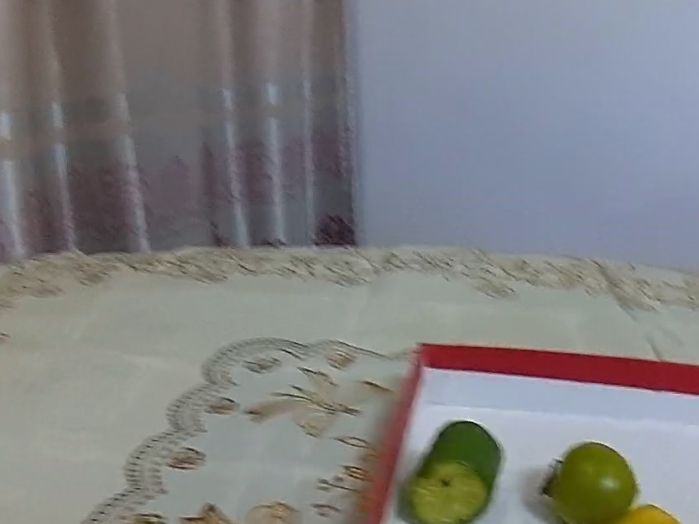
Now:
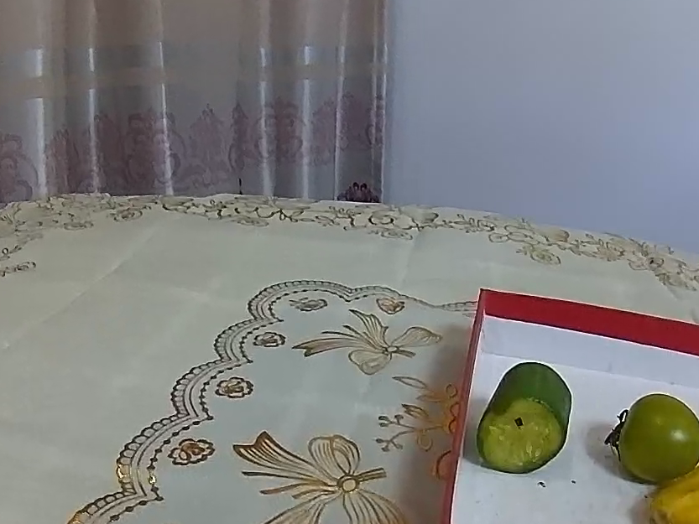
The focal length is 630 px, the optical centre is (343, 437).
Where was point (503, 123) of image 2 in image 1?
[470, 146]
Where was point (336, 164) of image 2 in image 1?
[308, 199]
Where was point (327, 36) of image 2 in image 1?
[290, 72]
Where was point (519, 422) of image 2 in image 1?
[445, 483]
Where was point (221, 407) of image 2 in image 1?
[173, 479]
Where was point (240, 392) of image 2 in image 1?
[191, 463]
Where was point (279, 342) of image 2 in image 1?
[230, 407]
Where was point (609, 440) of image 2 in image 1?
[544, 490]
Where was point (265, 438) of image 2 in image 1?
[211, 511]
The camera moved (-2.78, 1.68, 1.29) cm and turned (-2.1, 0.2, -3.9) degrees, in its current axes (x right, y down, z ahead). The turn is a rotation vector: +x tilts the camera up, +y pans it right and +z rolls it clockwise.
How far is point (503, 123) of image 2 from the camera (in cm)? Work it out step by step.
Same point in image 1: (470, 146)
Lens distortion: too large to triangulate
Depth ≈ 106.6 cm
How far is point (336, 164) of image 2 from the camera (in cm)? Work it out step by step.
Same point in image 1: (308, 199)
Lens distortion: too large to triangulate
Depth ≈ 120.7 cm
